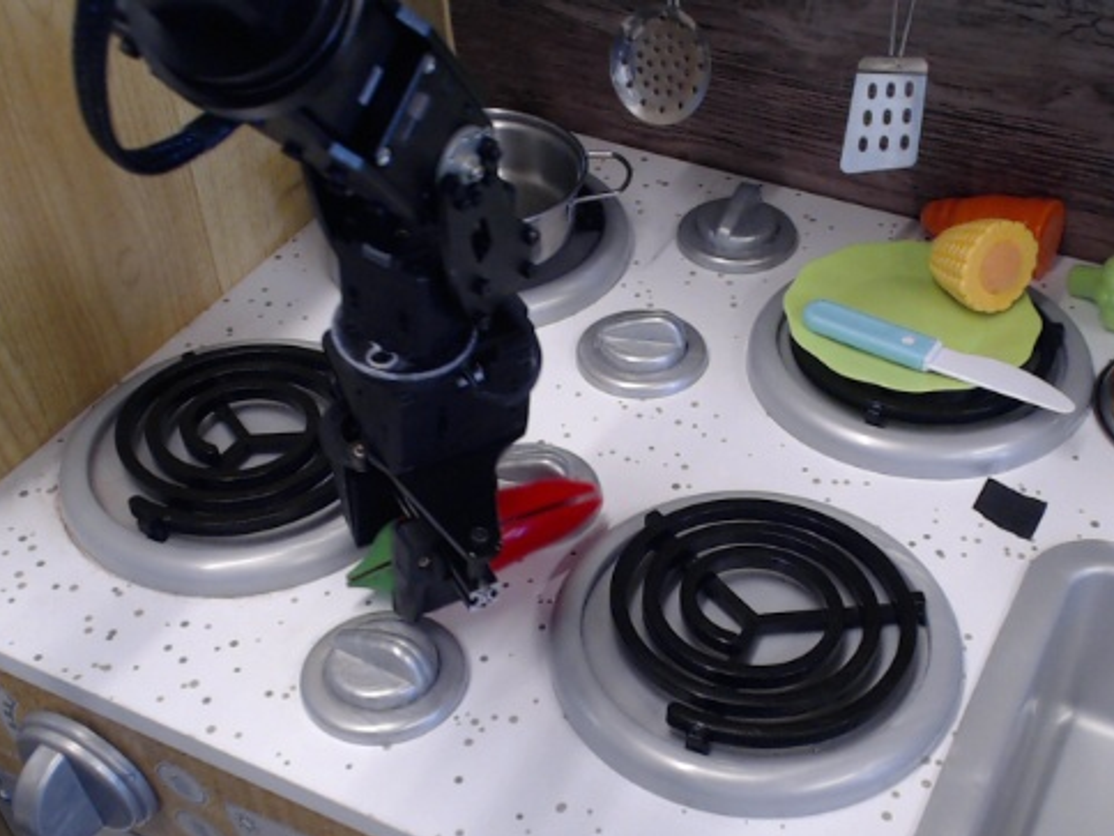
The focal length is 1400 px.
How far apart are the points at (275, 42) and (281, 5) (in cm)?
0.7
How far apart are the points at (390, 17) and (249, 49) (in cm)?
4.8
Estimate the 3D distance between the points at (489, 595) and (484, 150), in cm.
13.9
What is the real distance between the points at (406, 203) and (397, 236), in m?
0.041
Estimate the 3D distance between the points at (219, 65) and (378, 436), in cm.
16.5
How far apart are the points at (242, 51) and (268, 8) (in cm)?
1.5
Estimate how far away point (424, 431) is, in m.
0.408
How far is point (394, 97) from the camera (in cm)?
30.5
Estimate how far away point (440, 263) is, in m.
0.361
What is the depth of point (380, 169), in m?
0.306
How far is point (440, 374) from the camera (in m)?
0.384
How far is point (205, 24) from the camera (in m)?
0.248
